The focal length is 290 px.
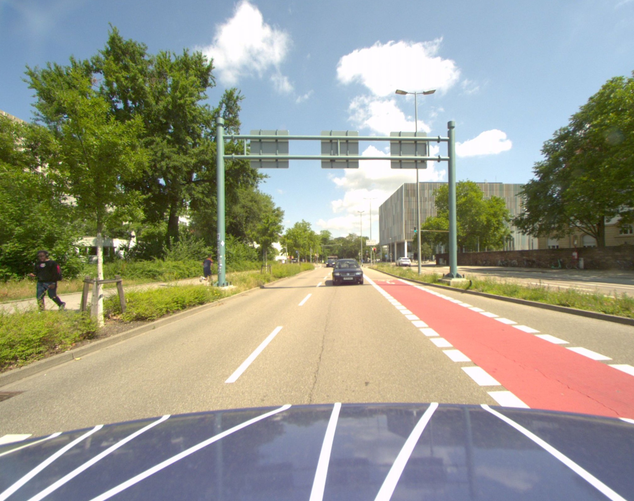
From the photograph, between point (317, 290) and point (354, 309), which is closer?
point (354, 309)

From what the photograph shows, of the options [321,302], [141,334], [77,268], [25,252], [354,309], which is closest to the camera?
[141,334]

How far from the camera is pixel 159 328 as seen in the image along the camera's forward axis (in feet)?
23.7

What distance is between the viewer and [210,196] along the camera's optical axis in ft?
77.8

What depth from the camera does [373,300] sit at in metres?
10.5

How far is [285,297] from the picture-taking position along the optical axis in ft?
40.7

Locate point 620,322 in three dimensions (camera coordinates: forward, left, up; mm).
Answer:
(5295, -6165, -1469)

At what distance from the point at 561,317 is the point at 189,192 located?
916 inches

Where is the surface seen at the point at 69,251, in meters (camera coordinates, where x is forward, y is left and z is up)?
(15.01, 12.07, -0.11)

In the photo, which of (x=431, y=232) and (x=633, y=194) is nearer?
(x=633, y=194)

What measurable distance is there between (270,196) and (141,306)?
52.3 meters

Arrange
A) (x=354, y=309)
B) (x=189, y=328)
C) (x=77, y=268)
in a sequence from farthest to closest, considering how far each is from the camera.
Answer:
(x=77, y=268)
(x=354, y=309)
(x=189, y=328)

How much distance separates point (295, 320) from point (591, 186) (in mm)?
27640

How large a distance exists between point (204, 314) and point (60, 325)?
4.05 meters

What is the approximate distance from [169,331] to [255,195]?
104ft

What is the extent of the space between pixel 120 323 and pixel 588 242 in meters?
58.6

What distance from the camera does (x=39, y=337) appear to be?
4.86 meters

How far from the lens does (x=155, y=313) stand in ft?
24.6

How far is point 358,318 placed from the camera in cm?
763

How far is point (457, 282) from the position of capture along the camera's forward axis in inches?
486

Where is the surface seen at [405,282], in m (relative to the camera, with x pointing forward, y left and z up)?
(16.53, -5.26, -1.92)

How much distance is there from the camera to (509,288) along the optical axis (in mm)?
9794

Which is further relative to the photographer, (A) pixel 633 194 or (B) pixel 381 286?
(A) pixel 633 194
